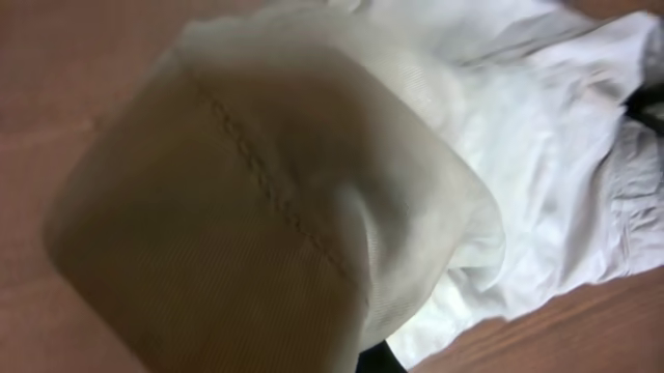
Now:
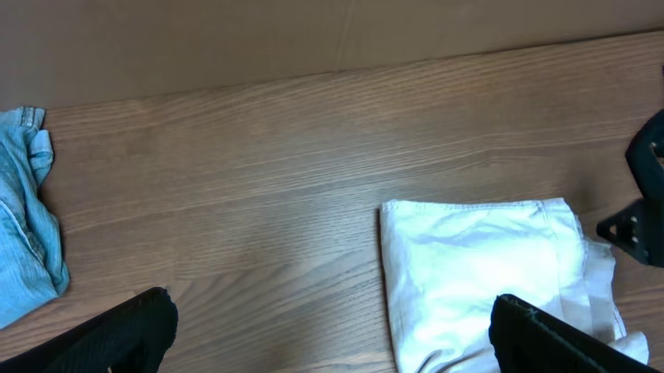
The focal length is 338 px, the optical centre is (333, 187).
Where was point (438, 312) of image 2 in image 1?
[508, 155]
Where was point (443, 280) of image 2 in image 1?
[520, 115]
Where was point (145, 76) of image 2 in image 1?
out of view
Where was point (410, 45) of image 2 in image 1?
out of view
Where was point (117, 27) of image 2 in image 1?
out of view
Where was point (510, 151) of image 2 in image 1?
out of view
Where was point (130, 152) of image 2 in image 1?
out of view
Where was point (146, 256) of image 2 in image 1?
[93, 69]
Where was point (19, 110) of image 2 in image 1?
out of view
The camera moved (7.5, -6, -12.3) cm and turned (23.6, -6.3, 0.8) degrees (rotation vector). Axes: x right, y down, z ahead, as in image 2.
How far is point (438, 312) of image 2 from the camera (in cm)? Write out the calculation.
Same point in image 1: (508, 155)
Lens distortion: small
With the camera's turn undone = (508, 155) rotated by (-23.6, 6.3, -0.8) degrees = (569, 298)
Shift in x = 569 - 438 = 131 px
Pixels from centre = 569 - 333 = 236 px
Depth = (focal length * move right - pixels from centre * move ahead) / shift = (338 * 7.5 - 236 * (-12.3)) / 131 = (2535 - (-2902.8)) / 131 = 5437.8 / 131 = 41.5 cm
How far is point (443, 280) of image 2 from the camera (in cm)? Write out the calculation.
Same point in image 1: (520, 115)
Lens distortion: small
With the camera's turn undone = (520, 115) rotated by (-23.6, 6.3, -0.8) degrees = (571, 253)
Shift in x = 571 - 443 = 128 px
Pixels from centre = 571 - 333 = 238 px
Depth = (focal length * move right - pixels from centre * move ahead) / shift = (338 * 7.5 - 238 * (-12.3)) / 128 = (2535 - (-2927.4)) / 128 = 5462.4 / 128 = 42.7 cm
